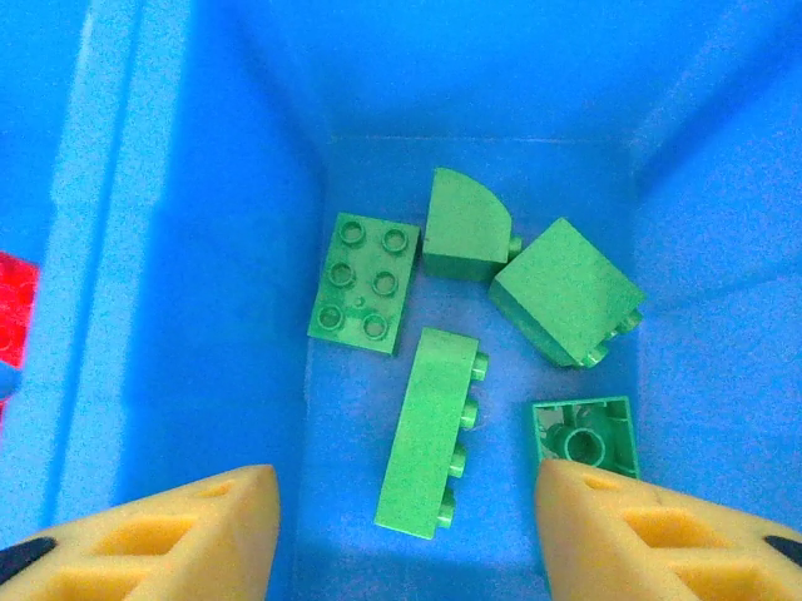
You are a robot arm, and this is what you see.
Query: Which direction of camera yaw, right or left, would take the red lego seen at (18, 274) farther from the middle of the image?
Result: right
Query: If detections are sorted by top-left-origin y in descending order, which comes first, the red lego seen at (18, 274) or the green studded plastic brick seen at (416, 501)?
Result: the green studded plastic brick
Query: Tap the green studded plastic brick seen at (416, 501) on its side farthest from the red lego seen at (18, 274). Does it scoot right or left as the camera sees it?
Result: left
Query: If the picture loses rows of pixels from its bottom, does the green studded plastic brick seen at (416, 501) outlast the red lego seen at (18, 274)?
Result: no
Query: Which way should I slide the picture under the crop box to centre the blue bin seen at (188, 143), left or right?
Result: right
